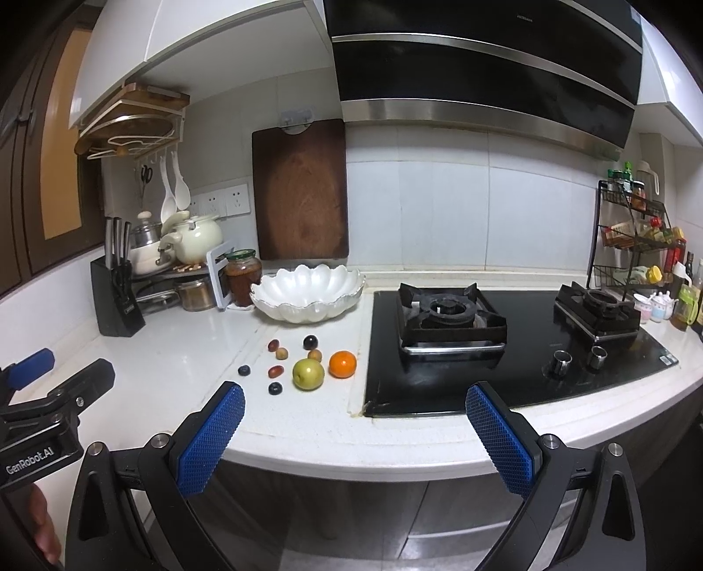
Are the camera and point (280, 306) separated by more than 360 mm?
Yep

Point (448, 492) — depth?
316 mm

Is point (400, 225) or point (232, 338) the nearer one?
Point (232, 338)

From the camera, how far is point (554, 214)?
649 mm

the depth at point (507, 169)?
622 mm

Depth to point (196, 281), please.
655 mm

Find the real distance, not the image one, between point (232, 338) and point (196, 281).
238 mm

